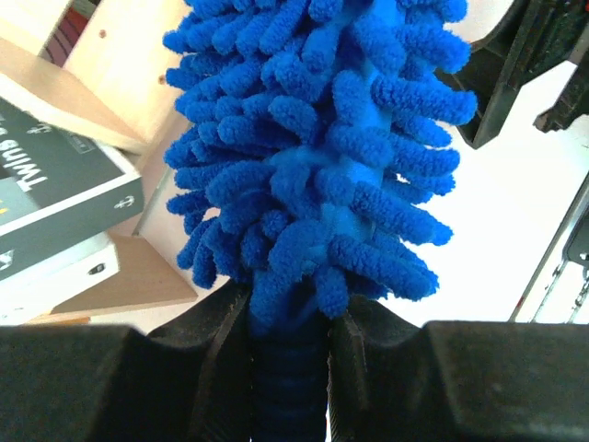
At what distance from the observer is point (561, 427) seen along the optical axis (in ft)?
0.096

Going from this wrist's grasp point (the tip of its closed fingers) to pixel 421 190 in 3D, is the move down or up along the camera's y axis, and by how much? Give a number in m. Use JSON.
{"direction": "up", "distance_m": 0.027}

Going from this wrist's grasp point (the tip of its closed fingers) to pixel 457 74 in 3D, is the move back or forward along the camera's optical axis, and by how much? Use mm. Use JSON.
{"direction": "forward", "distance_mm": 76}

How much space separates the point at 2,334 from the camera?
0.110ft

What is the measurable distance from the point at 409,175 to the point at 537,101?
0.424 meters

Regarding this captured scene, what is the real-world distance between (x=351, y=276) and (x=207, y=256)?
0.147 feet

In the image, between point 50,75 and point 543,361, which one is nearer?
point 543,361

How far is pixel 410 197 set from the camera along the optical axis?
4.53 inches

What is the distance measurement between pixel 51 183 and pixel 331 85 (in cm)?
23.4

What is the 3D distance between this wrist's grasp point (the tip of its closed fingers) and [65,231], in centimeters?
18.6

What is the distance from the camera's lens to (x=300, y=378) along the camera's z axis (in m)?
0.103

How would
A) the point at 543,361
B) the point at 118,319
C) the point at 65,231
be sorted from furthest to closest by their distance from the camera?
the point at 118,319, the point at 65,231, the point at 543,361

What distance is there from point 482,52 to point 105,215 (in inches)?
10.64

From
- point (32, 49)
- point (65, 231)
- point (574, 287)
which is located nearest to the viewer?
point (65, 231)

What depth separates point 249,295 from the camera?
10.3 centimetres

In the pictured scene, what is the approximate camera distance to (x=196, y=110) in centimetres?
11.0

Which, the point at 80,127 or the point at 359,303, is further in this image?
the point at 80,127

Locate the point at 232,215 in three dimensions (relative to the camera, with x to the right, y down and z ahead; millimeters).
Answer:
(-17, -1, 101)

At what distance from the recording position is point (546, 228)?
40.6 cm

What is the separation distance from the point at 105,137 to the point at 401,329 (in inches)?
10.50

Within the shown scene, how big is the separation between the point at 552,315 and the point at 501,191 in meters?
0.148

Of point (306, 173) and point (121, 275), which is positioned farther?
point (121, 275)

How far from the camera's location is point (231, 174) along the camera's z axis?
10.0 centimetres

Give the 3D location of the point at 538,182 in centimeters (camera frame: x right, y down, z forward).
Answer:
(28.2, -4.4, 41.4)

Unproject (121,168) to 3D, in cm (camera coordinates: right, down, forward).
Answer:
(-13.1, -3.9, 27.0)

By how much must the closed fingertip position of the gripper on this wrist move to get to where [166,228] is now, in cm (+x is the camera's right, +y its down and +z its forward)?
(-21.1, -0.4, 44.8)

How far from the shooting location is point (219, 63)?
0.368ft
